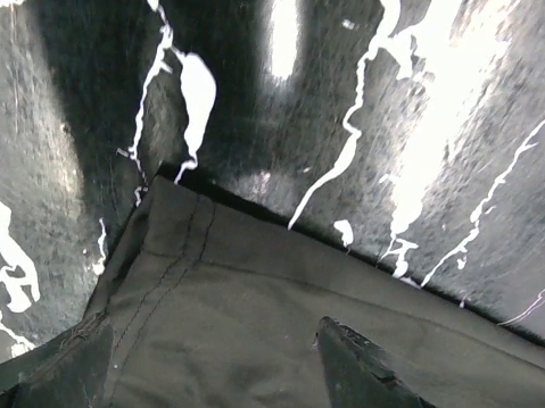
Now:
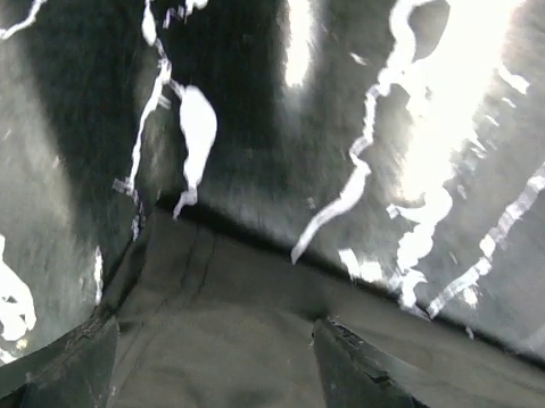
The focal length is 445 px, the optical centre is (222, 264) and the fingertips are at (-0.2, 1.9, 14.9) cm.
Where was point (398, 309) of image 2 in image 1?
[390, 277]
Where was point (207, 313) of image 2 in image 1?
[208, 284]
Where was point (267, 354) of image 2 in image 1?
[266, 328]
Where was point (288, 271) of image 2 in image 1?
[285, 239]
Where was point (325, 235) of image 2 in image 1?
[320, 202]
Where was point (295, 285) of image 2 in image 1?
[292, 255]
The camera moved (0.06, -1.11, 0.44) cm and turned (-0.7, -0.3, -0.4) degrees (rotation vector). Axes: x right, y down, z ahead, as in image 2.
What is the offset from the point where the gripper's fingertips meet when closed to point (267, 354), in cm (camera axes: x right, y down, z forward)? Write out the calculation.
Match in image 1: (266, 328)
Lens distortion: small
Corrected for the turn = (266, 328) rotated by (0.7, 0.3, 0.4) degrees = (268, 323)
Parallax in y = 323 - 354 = -31 px
Pixels from centre = 323 - 264 = 59 px
Depth = (focal length · move down - pixels from centre · move ahead) / parallax = (445 · (-1.11) - 59 · 0.44) / (-31) = (-493.95 - 25.96) / (-31) = -519.91 / (-31) = 16.8 cm
Right of the camera = (x - centre x) · depth / focal length = (267 - 222) · 16.8 / 445 = 1.7 cm
Down from the camera = (y - centre y) · depth / focal length = (354 - 264) · 16.8 / 445 = 3.4 cm
From the fingertips = (right, down, depth) - fingertips = (1.7, 3.4, 16.8) - (-0.2, 1.9, 14.9) = (1.9, 1.5, 1.9) cm
If I closed now, would that point be between the fingertips? no
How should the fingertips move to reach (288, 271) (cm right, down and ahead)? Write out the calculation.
Match in image 1: (285, 239)
Lens distortion: small
Corrected for the turn = (285, 239) rotated by (0.7, 0.3, 0.4) degrees = (288, 234)
Parallax in y = 234 - 271 = -37 px
Pixels from centre = 234 - 264 = -30 px
Depth = (focal length · move down - pixels from centre · move ahead) / parallax = (445 · (-1.11) - (-30) · 0.44) / (-37) = (-493.95 - (-13.2)) / (-37) = -480.75 / (-37) = 13.0 cm
Right of the camera = (x - centre x) · depth / focal length = (288 - 222) · 13.0 / 445 = 1.9 cm
Down from the camera = (y - centre y) · depth / focal length = (271 - 264) · 13.0 / 445 = 0.2 cm
From the fingertips = (right, down, depth) - fingertips = (1.9, 0.2, 13.0) - (-0.2, 1.9, 14.9) = (2.1, -1.7, -1.9) cm
If I closed now, would that point be between the fingertips? no
